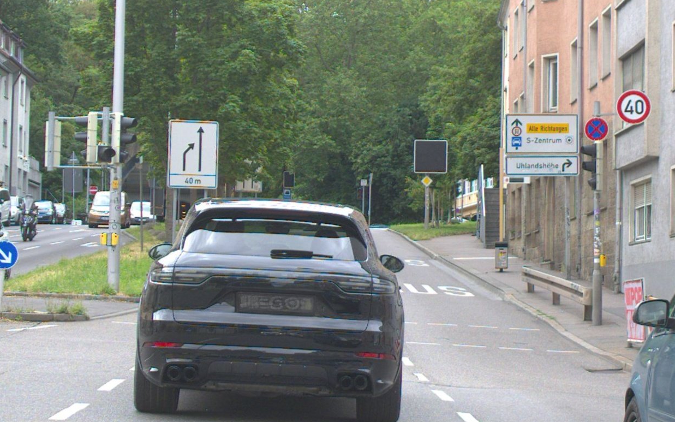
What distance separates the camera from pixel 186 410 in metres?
13.7

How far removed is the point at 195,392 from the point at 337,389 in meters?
0.98

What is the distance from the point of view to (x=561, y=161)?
45.8 m

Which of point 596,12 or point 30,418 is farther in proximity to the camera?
point 596,12

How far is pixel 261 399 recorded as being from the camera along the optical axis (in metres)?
13.2

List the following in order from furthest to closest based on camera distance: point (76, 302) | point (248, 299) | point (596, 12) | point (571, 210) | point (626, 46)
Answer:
1. point (571, 210)
2. point (596, 12)
3. point (626, 46)
4. point (76, 302)
5. point (248, 299)

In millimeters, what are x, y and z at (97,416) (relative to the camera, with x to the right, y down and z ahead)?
(-1735, 1478, 13477)

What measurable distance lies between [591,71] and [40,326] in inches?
1023

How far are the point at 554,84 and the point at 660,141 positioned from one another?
47.6ft

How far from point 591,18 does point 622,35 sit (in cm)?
461

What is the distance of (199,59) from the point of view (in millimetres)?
51186

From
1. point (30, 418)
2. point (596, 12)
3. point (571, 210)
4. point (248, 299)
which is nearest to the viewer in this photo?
point (248, 299)

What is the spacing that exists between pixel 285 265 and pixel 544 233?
45.2 metres

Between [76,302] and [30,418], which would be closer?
[30,418]

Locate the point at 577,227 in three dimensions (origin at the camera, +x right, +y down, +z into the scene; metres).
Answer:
(6.38, 0.43, 49.77)

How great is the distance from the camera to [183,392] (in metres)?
13.0

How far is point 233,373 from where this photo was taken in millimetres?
12766

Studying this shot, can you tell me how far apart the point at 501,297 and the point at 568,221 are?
1196 cm

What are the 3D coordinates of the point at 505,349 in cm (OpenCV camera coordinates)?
(247, 203, 2756)

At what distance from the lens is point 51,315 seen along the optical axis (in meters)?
26.9

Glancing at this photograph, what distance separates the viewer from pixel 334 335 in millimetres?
12768

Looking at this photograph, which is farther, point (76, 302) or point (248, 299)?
point (76, 302)

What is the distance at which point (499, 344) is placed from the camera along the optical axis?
1116 inches
